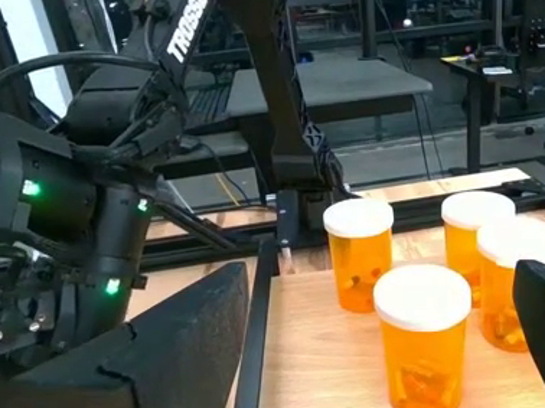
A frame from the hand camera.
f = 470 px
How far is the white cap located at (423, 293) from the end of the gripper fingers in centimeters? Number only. 11.8
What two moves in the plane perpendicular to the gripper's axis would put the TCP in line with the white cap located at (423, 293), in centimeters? 2.7 to the right, 6.4 down
